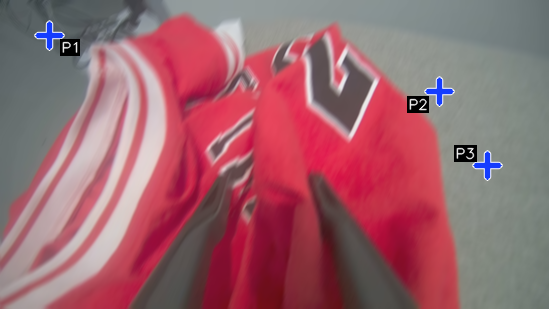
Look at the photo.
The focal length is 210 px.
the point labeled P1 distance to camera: 85 centimeters
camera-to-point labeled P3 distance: 13 centimeters
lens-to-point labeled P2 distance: 16 centimeters
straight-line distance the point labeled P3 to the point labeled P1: 146 centimeters
